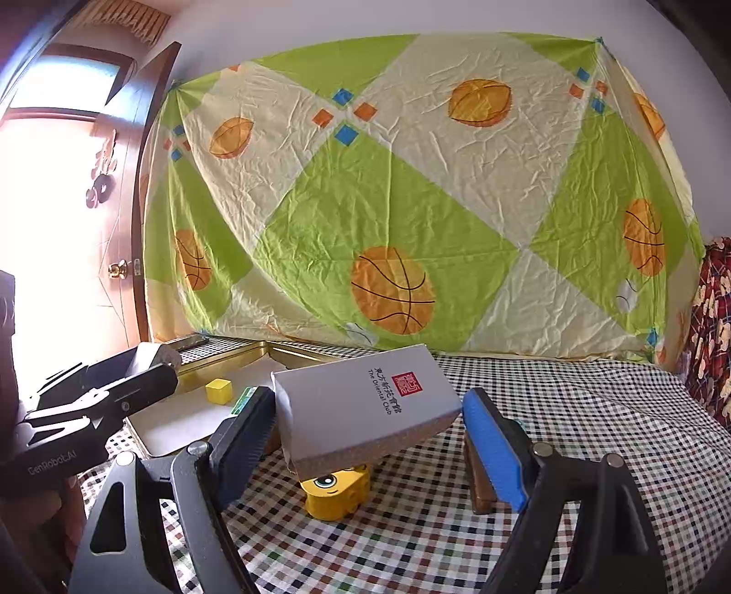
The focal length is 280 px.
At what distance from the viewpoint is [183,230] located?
594mm

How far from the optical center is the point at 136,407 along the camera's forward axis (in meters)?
0.10

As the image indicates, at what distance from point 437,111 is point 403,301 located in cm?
37.5

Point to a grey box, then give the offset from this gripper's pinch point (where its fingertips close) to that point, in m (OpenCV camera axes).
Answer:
(361,405), offset (-0.004, -0.001, -0.021)

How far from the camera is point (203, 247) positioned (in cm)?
59.6

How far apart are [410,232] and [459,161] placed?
16.2 centimetres

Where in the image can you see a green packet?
(245, 399)

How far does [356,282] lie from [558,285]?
1.238 ft

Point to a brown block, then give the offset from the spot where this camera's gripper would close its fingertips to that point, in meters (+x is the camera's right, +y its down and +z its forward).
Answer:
[478, 480], offset (0.085, 0.095, 0.053)

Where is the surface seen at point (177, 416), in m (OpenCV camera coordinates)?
(-0.243, 0.129, 0.278)

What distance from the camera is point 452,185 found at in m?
0.44

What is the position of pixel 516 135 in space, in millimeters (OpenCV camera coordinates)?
(274, -332, 388)

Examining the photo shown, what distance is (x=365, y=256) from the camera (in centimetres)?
50.1

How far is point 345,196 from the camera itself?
1.601 ft

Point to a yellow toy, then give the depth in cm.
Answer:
(337, 496), 16.8 cm

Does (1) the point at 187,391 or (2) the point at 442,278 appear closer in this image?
(1) the point at 187,391

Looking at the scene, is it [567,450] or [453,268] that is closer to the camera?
[567,450]

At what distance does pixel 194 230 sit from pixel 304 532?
27.31 inches

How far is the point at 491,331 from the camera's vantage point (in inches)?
18.52

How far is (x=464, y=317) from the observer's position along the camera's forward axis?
478mm
